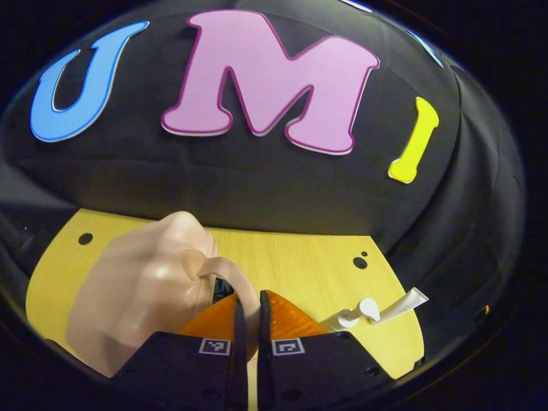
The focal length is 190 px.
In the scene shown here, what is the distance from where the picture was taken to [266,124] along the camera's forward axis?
28.7 cm

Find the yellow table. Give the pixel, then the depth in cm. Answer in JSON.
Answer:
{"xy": [299, 257], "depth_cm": 51.0}

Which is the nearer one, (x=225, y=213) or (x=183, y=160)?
(x=183, y=160)

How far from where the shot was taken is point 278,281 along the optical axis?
424mm

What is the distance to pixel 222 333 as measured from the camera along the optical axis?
0.067 m

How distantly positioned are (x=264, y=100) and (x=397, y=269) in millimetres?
969

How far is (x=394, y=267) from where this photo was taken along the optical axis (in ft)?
2.436

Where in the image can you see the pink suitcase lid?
(140,291)

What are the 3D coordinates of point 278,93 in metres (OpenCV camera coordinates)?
(0.012, -0.206, 0.249)

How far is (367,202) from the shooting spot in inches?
19.59

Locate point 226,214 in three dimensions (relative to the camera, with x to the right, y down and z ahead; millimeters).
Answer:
(-118, 27, 453)

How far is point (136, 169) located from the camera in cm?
29.5

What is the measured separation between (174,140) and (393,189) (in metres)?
0.578

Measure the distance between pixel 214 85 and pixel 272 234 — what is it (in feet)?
1.566

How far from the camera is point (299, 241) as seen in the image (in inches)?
22.30

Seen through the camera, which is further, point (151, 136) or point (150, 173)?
point (150, 173)

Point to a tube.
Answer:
[400,305]

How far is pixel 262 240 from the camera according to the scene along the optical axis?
1.755 feet

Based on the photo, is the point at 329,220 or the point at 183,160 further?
the point at 329,220

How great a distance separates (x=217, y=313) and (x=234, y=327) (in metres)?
0.021
